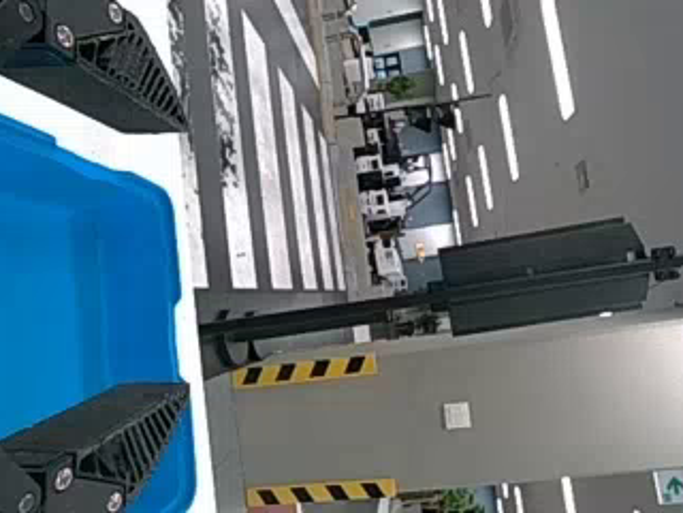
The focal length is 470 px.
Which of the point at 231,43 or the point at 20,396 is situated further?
the point at 231,43

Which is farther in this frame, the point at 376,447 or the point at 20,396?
the point at 376,447

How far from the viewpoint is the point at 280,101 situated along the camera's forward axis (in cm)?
437.5

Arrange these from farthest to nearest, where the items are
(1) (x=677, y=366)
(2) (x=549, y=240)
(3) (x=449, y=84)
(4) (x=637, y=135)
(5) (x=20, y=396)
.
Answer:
1. (3) (x=449, y=84)
2. (4) (x=637, y=135)
3. (1) (x=677, y=366)
4. (2) (x=549, y=240)
5. (5) (x=20, y=396)

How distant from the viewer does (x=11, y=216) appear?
0.393 meters

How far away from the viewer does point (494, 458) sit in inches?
89.15

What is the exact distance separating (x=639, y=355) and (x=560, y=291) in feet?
2.981

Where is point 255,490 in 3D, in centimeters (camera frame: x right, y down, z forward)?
(-45.3, 123.1, 244.7)

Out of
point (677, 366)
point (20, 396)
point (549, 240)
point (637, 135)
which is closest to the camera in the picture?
point (20, 396)

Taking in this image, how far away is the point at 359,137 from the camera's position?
7235mm

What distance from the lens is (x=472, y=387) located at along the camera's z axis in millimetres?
2311

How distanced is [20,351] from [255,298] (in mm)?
2726

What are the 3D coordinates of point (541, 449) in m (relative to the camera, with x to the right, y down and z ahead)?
(0.977, 0.946, 2.231)

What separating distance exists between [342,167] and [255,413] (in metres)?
5.430

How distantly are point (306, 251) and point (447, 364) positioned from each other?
252.5cm

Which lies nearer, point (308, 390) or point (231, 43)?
point (308, 390)

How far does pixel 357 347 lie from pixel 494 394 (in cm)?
81.9

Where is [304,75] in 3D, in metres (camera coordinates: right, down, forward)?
(-0.459, -2.240, 5.742)

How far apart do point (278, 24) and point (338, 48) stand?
9.301 ft

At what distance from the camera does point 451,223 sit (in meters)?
7.984

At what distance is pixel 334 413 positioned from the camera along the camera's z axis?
2416 mm

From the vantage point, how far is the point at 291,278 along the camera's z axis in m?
3.980

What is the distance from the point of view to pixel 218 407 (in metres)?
2.316
